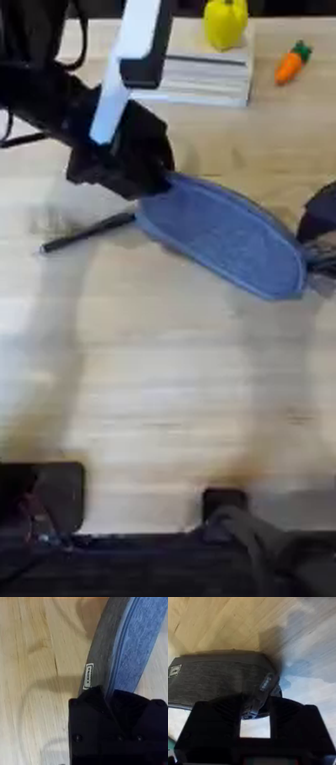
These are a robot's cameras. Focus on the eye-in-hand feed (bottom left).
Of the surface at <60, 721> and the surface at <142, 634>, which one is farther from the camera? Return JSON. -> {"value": "surface at <60, 721>"}
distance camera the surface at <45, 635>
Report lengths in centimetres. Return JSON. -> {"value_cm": 29.7}
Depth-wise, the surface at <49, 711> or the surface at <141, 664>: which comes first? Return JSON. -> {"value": "surface at <141, 664>"}
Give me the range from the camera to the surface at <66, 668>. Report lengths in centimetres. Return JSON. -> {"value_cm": 28.9}
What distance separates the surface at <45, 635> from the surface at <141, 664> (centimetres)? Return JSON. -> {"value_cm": 16.7}
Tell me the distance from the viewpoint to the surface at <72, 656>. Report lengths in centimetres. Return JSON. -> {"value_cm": 29.1}
